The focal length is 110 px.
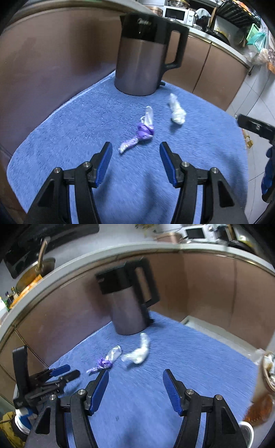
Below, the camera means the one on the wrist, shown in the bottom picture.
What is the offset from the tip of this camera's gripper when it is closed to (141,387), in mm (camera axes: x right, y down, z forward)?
(12, 62, 97)

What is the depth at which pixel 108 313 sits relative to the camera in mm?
488

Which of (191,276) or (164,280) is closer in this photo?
(164,280)

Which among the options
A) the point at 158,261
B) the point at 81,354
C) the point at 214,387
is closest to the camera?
the point at 214,387

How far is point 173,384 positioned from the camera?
8.5cm

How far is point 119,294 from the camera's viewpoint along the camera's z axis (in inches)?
11.42

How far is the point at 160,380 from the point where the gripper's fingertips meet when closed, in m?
0.121

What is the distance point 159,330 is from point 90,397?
31.4 cm

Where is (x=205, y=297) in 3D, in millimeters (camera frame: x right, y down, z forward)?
(596, -391, 697)

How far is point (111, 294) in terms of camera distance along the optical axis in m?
0.293

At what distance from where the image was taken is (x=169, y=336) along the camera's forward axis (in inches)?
12.46

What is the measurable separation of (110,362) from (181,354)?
196 millimetres

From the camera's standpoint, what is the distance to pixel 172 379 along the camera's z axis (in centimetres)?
9.2

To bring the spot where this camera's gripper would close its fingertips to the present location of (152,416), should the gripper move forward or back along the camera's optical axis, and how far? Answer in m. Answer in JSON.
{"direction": "forward", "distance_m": 0.042}

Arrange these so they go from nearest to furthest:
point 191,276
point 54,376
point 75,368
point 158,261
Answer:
point 54,376 < point 75,368 < point 158,261 < point 191,276

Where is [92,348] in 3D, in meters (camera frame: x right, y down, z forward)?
(-0.166, 0.018, 0.386)

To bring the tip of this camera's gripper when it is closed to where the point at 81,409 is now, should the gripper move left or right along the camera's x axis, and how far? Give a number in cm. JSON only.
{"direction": "left", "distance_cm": 3.8}

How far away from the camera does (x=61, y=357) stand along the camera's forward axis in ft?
1.335

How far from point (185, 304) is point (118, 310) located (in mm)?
808

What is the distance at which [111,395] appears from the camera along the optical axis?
23.0cm

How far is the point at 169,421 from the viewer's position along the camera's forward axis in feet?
0.504

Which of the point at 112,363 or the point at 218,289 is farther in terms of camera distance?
the point at 218,289

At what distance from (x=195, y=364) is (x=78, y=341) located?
1.569 feet

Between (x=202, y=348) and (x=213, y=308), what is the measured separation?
0.726 metres

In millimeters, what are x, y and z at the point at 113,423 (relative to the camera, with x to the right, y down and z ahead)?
(-48, 170, 176)

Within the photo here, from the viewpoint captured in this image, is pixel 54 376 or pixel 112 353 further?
pixel 112 353
